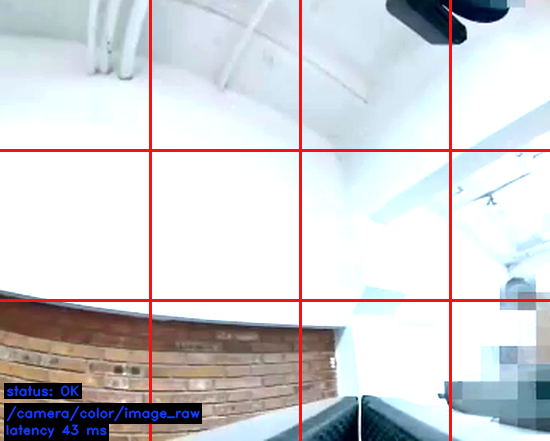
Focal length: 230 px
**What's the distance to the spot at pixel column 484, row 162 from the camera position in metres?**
1.09

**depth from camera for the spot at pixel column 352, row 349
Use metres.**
1.26

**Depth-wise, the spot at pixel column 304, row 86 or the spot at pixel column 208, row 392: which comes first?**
spot at pixel column 208, row 392

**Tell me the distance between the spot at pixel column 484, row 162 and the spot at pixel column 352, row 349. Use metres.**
1.50

